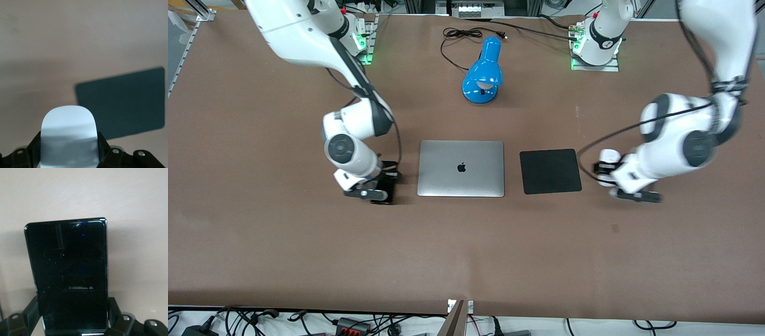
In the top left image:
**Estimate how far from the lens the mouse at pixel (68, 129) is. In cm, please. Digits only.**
14.7

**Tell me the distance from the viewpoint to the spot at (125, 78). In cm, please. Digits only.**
30.3

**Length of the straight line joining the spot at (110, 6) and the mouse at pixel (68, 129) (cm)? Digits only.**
23.5

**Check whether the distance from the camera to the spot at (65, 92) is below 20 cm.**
no

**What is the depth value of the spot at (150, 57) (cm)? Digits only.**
29.5

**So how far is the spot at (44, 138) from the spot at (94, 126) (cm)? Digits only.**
5.5

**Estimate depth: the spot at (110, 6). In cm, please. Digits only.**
25.7

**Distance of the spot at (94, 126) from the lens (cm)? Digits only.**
15.0

